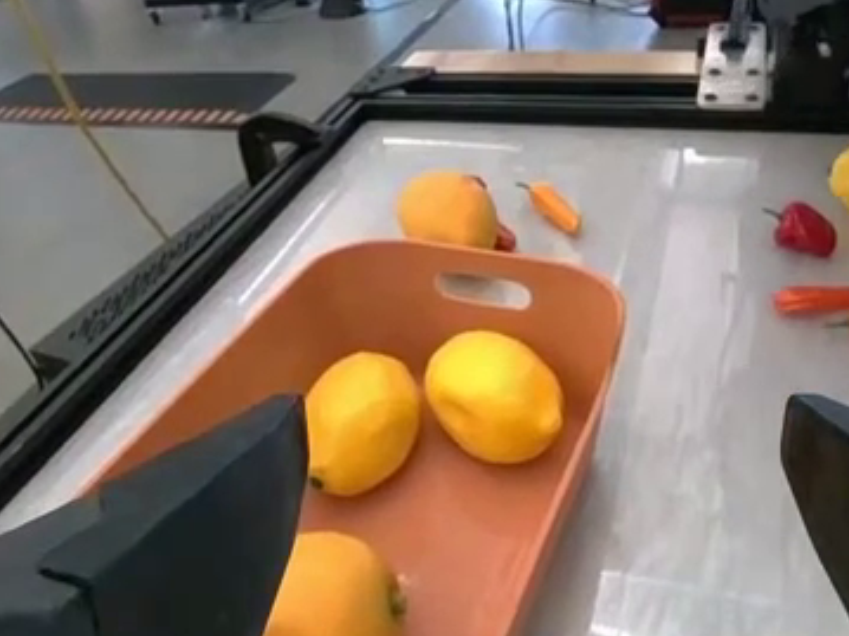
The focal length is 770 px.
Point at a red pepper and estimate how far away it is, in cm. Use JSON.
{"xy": [805, 232], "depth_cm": 43.7}
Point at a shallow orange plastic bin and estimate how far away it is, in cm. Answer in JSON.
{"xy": [464, 516], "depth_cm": 31.9}
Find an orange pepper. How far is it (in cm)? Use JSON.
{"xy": [554, 206], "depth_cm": 49.9}
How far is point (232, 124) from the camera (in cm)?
297.3
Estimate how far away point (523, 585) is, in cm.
23.4
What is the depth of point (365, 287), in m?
0.359
